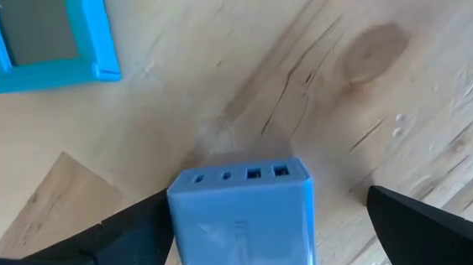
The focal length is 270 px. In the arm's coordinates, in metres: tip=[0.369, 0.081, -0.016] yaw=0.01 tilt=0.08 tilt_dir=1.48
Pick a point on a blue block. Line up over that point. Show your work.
Blue block: pixel (241, 205)
Going straight down, the gripper lands at: (280, 197)
Error right in the image: about -0.014 m
Error up in the image: about 0.011 m, ignoring height (the point only appears below the landing spot because of the viewpoint)
Image right, in the arm's axes = (cos(yaw), sin(yaw)) = (cos(0.01), sin(0.01)) = (1.000, 0.010)
Image up, in the arm's axes = (-sin(yaw), cos(yaw)) = (-0.010, 1.000)
Move = error right * image right + error up * image up = -0.014 * (1.000, 0.010) + 0.011 * (-0.010, 1.000) = (-0.014, 0.011) m
New position = tip + move = (0.369, 0.081) + (-0.014, 0.011) = (0.355, 0.092) m
Distance to move = sqrt((-0.014)^2 + 0.011^2) = 0.018 m
Lined up before moving (within 0.02 m)? 0.018 < 0.02, so yes
